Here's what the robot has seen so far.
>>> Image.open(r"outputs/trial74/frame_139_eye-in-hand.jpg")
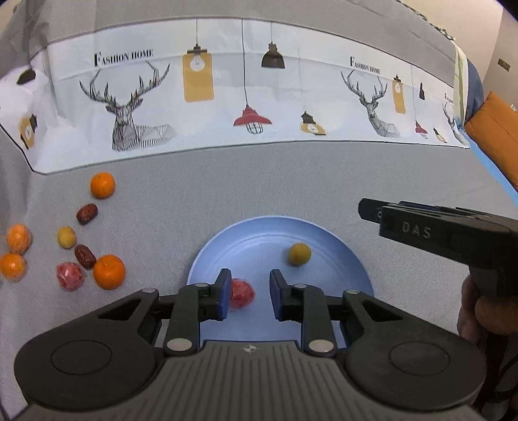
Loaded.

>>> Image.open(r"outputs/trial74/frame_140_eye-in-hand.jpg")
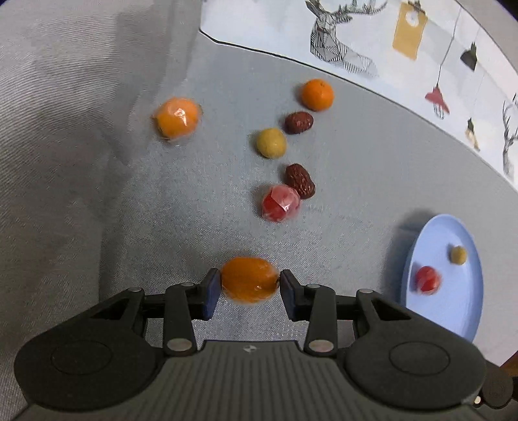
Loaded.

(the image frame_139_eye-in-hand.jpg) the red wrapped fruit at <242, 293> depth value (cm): 21.9
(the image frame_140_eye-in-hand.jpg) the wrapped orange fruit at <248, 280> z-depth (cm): 14.3
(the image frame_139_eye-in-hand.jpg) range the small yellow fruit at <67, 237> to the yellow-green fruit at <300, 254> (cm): 28.1
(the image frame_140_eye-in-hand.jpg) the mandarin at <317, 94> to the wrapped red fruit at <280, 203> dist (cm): 14.1
